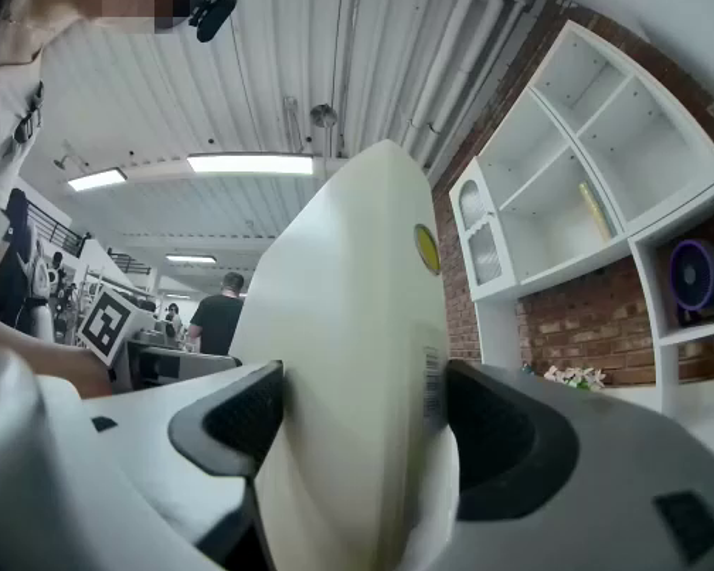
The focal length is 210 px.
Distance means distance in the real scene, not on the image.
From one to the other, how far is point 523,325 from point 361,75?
206.2cm

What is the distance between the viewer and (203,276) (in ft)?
15.767

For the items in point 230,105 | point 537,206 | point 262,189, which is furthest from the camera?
point 262,189

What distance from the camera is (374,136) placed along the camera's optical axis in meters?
1.841

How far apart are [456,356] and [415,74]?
2329mm

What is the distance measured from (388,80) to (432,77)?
1.772 ft

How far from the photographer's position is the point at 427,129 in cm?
138.0

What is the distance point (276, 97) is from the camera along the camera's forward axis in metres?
1.373

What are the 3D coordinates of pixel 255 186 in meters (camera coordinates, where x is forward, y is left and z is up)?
(2.557, 1.380, 1.311)

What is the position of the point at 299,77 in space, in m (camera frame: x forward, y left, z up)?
(1.229, 0.479, 1.645)

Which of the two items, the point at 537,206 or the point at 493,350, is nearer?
the point at 537,206

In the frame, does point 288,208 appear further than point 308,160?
Yes

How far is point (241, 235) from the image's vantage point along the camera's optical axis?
3909mm

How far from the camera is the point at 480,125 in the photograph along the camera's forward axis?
1.160 meters

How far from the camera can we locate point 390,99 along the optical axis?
1427mm

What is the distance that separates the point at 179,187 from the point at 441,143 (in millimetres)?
3446

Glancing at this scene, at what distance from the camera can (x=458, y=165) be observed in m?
1.527

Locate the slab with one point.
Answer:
[347,275]
